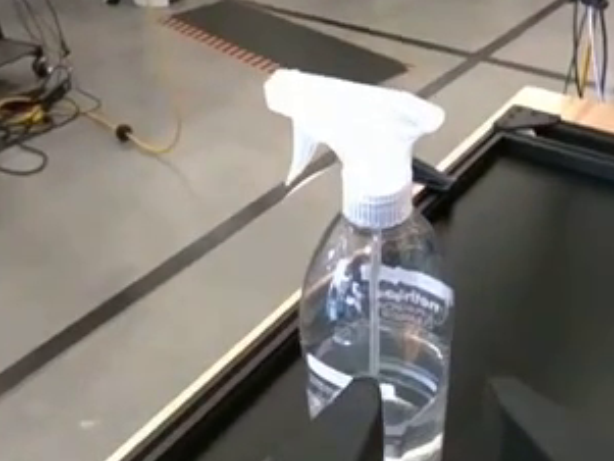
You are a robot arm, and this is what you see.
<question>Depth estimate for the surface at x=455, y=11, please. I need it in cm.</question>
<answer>373.9 cm.</answer>
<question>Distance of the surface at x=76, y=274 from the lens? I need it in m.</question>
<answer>2.051 m.</answer>
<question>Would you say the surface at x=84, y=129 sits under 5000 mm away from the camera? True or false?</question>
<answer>True.</answer>
